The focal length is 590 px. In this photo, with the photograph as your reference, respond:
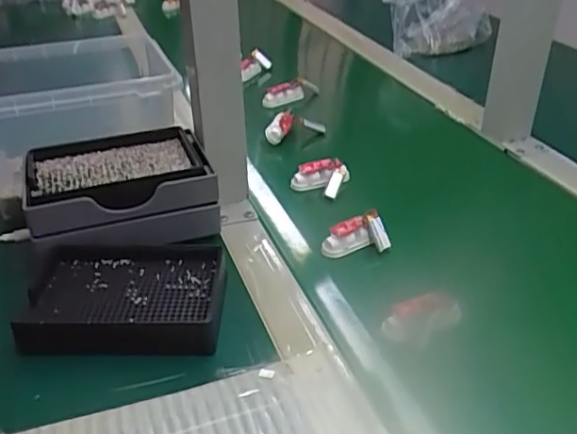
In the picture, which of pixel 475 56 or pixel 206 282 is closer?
pixel 206 282

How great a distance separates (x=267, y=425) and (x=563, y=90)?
515mm

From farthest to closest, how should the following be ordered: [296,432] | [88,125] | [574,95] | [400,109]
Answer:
[400,109]
[574,95]
[88,125]
[296,432]

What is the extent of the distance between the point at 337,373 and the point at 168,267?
160 mm

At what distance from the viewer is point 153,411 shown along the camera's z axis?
36.5cm

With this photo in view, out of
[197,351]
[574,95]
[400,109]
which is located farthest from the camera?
[400,109]

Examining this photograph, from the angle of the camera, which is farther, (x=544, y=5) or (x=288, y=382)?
(x=544, y=5)

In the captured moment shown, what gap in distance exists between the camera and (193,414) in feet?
1.199

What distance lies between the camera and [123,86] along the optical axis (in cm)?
50.9

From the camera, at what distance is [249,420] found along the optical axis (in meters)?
0.363

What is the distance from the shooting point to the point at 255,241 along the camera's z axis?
527mm

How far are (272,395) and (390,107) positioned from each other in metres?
0.745

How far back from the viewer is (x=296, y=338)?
0.416 metres

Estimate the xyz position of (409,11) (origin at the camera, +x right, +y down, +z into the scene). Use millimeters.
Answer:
(194, -329, 951)

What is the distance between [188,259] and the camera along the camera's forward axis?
47.1cm

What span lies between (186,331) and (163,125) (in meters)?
0.226

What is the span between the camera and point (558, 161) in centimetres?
62.3

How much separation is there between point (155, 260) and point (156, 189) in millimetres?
58

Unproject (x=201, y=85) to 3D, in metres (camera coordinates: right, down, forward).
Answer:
(-0.072, -0.109, 0.489)

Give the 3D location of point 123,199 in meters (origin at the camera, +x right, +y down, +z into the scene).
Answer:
(-0.132, -0.014, 0.474)

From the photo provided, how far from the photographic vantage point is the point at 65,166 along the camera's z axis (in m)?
0.521

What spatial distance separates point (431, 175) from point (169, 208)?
597 mm

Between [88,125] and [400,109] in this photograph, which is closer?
[88,125]
